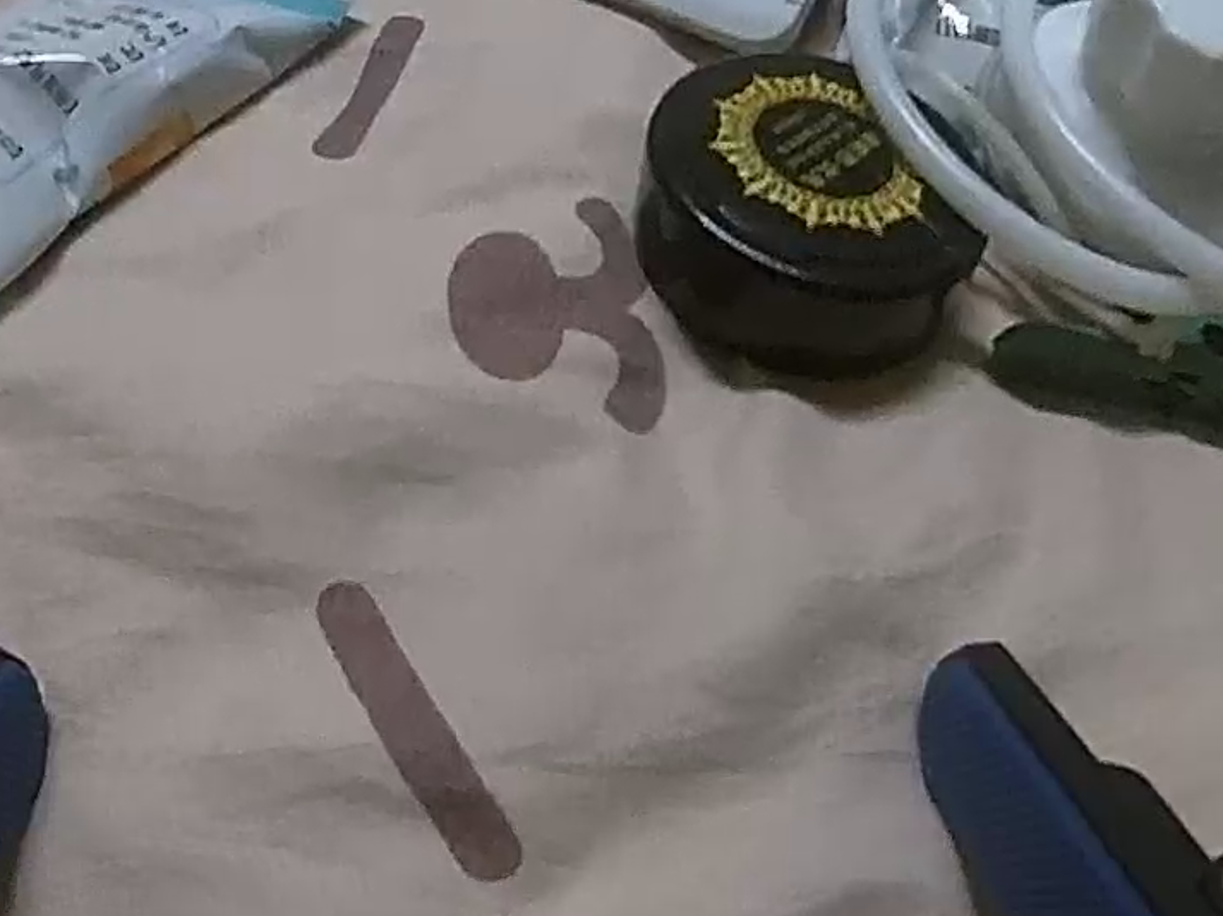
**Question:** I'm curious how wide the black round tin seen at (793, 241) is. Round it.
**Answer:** 5 centimeters

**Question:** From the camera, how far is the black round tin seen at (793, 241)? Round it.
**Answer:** 12 centimeters

